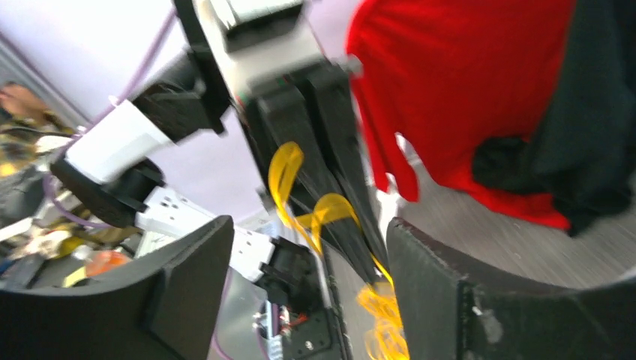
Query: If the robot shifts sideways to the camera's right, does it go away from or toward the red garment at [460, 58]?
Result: Toward
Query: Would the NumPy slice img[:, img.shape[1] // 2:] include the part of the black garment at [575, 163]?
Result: Yes
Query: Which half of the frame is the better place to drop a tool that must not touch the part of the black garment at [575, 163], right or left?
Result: Left
